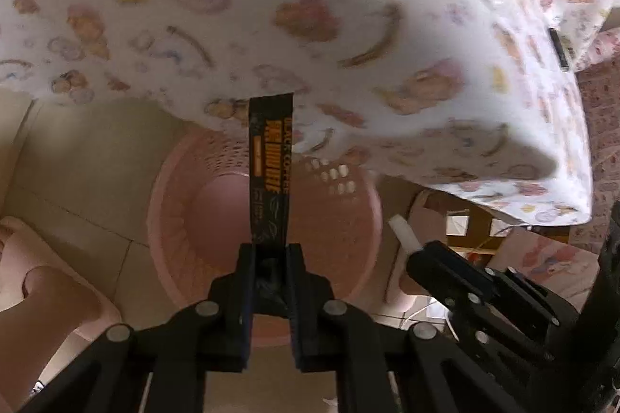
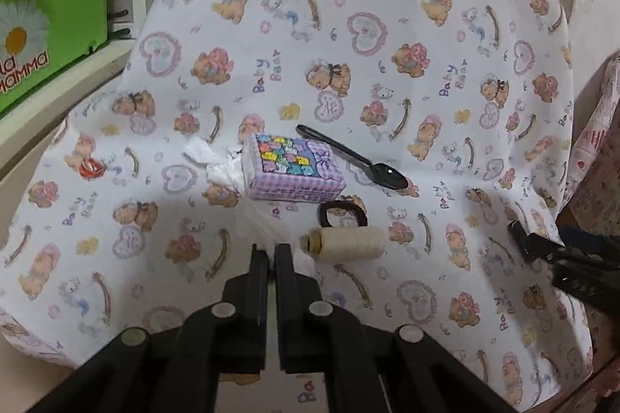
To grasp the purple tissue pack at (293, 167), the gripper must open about three inches.
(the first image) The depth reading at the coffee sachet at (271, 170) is five inches.
